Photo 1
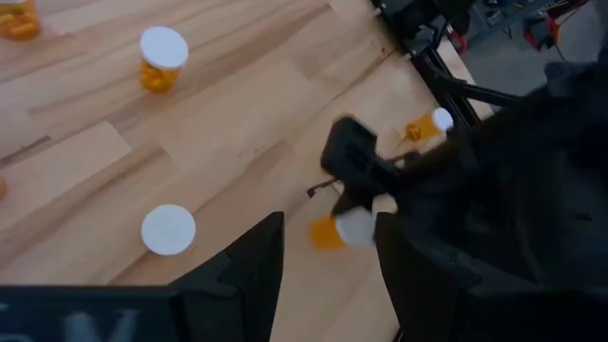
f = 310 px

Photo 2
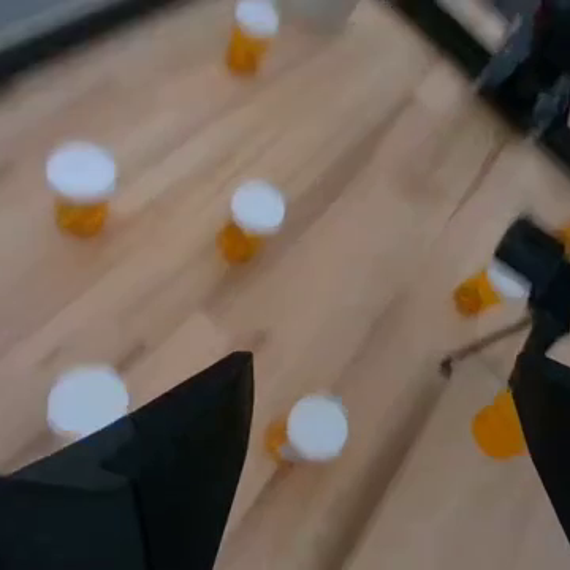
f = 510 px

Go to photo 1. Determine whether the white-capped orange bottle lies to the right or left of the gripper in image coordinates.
left
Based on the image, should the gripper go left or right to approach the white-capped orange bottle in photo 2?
left
